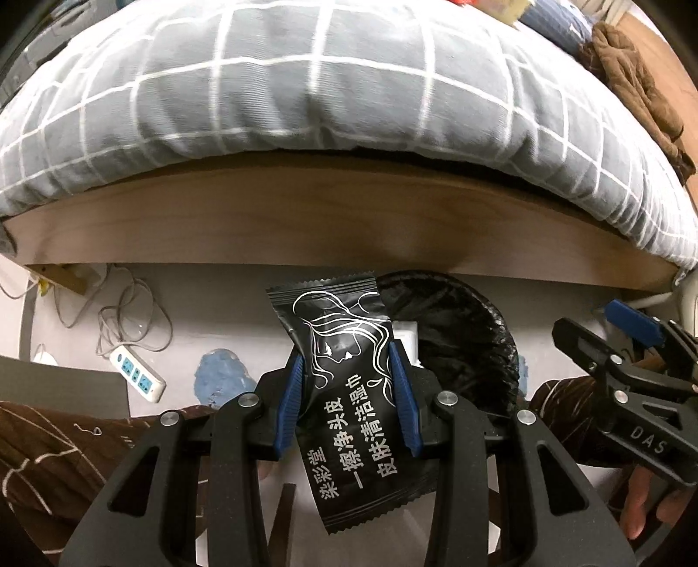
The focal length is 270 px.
Tell me how far into the scene the surface at (323, 443) sits, measured from the camera. Give it in cm.

Close to 9.5 centimeters.

Tell me how far into the scene the surface at (550, 309) sits, measured from the camera. Give it in cm.

Close to 61.3 centimeters.

Tell me how far into the scene the surface at (510, 191) sits, measured from the camera. Give it in cm.

Close to 17.1 centimeters.

Tell me how far into the scene the surface at (171, 180) sits, measured from the camera. Give it in cm.

Close to 15.2 centimeters.

Tell me how far into the scene the surface at (285, 67) sits, measured from the camera. Give it in cm.

Close to 8.3 centimeters.

